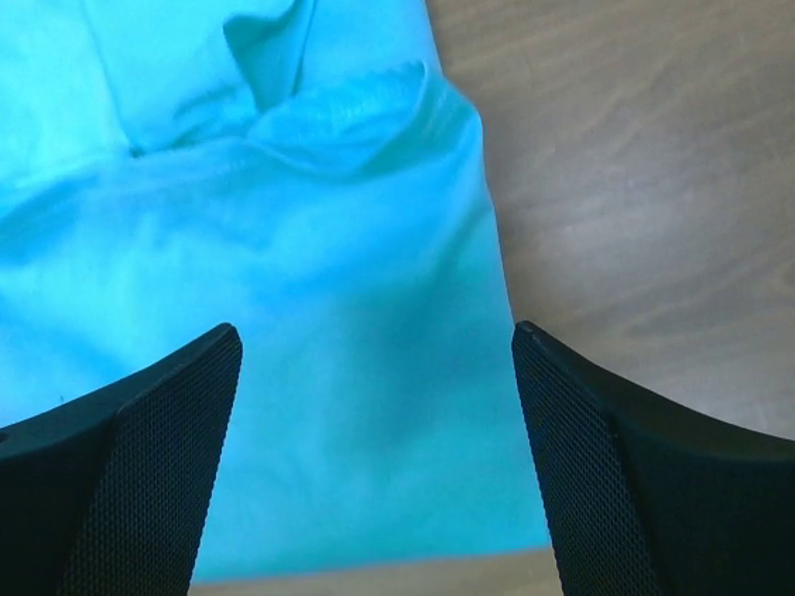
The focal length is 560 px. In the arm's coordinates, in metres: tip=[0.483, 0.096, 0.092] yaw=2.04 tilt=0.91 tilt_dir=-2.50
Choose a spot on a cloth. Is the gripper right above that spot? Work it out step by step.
Cloth: pixel (211, 124)
Where the gripper would land: (407, 320)
Offset right in the picture ≈ -0.073 m
Offset up in the picture ≈ 0.074 m
Picture right, in the arm's axes = (cos(yaw), sin(yaw)) = (cos(2.04), sin(2.04)) = (-0.452, 0.892)
Picture up, in the arm's axes = (-sin(yaw), cos(yaw)) = (-0.892, -0.452)
Move = offset right · picture right + offset up · picture up = -0.073 · (-0.452, 0.892) + 0.074 · (-0.892, -0.452) = (-0.033, -0.099) m
Target = tip + move = (0.483, 0.096) + (-0.033, -0.099) = (0.450, -0.003) m
Distance to move = √((-0.033)² + (-0.099)²) = 0.104 m
Lined up (within 0.02 m)? 0.104 ≥ 0.02, so no
